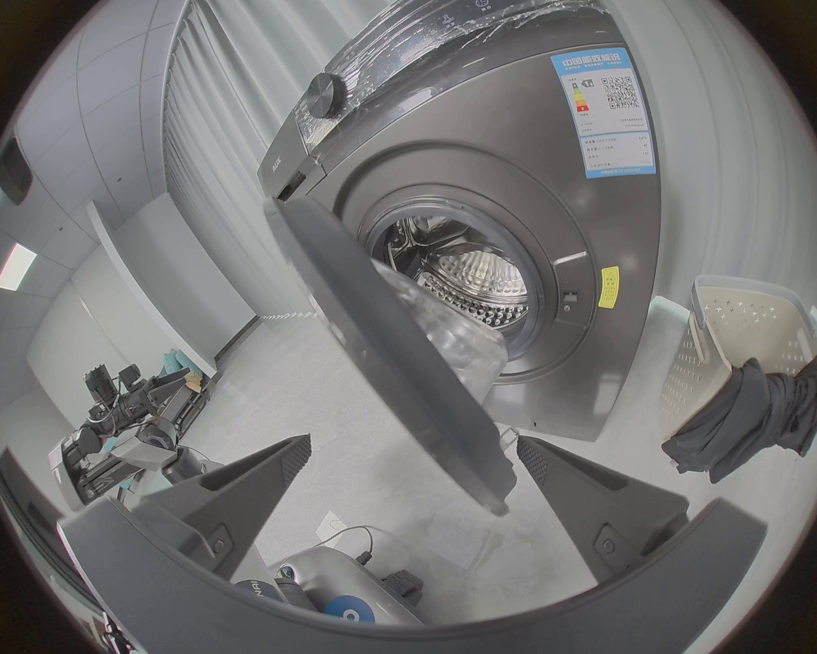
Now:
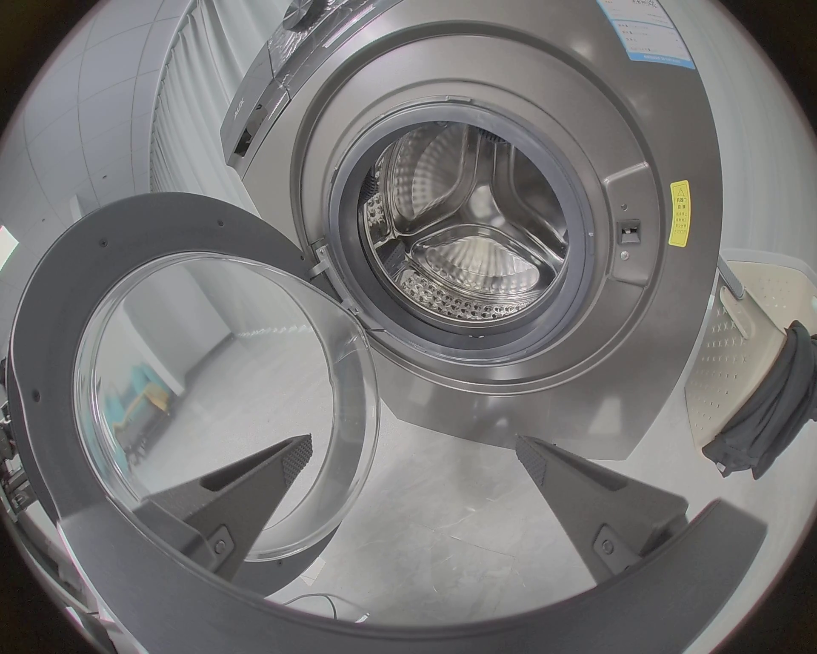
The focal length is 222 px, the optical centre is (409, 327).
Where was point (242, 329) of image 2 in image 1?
[267, 312]
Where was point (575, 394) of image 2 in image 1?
[541, 388]
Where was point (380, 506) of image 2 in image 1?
[401, 466]
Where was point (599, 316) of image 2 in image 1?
[551, 342]
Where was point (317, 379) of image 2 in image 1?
[344, 361]
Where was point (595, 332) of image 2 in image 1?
[550, 351]
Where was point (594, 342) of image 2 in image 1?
[550, 357]
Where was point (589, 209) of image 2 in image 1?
[539, 281]
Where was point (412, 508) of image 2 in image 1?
[426, 467]
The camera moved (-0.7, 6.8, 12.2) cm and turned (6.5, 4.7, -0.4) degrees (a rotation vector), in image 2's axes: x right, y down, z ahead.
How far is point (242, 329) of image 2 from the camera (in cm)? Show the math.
Same point in image 1: (267, 312)
Lens distortion: too large to triangulate
Estimated depth ≈ 239.3 cm
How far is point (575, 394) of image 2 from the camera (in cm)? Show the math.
Same point in image 1: (541, 388)
Lens distortion: too large to triangulate
Estimated depth ≈ 24.6 cm
